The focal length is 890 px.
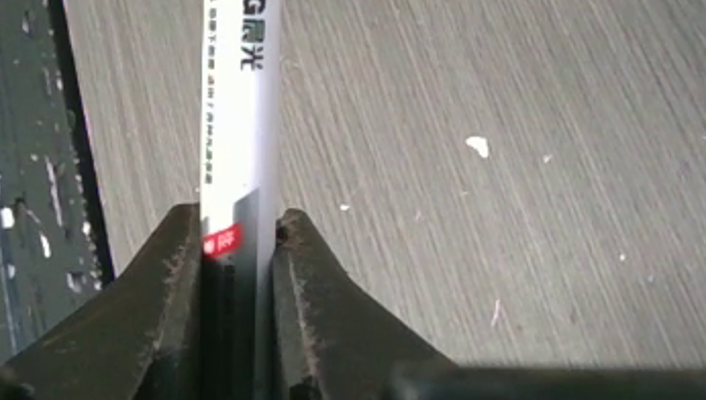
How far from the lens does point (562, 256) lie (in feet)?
1.119

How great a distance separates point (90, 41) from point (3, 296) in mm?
144

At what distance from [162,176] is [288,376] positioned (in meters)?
0.350

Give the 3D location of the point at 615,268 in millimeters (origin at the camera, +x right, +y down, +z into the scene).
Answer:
(93, 24, 333)

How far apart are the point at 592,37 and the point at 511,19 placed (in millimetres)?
33

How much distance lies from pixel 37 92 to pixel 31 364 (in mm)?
418

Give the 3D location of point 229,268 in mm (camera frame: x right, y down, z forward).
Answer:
(-17, 9, 117)

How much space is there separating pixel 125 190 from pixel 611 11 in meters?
0.241

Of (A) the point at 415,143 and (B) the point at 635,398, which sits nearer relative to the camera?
(B) the point at 635,398

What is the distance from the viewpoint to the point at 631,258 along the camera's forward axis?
33.1cm

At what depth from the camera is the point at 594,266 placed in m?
0.336

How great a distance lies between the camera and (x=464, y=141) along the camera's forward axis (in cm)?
36.2

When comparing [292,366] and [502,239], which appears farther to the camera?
[502,239]

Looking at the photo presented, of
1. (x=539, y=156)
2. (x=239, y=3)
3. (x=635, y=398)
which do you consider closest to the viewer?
(x=635, y=398)

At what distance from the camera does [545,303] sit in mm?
342

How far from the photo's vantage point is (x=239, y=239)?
11.7 cm

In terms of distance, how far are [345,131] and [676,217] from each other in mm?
135

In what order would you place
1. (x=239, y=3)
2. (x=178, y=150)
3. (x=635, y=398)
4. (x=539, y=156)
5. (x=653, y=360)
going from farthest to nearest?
(x=178, y=150) → (x=539, y=156) → (x=653, y=360) → (x=239, y=3) → (x=635, y=398)

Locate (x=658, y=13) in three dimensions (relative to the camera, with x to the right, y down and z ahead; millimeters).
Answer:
(112, -69, 334)

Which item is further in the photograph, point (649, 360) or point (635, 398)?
point (649, 360)

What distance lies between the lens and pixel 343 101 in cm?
38.8

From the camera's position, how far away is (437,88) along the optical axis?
369mm

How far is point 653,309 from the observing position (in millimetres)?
326
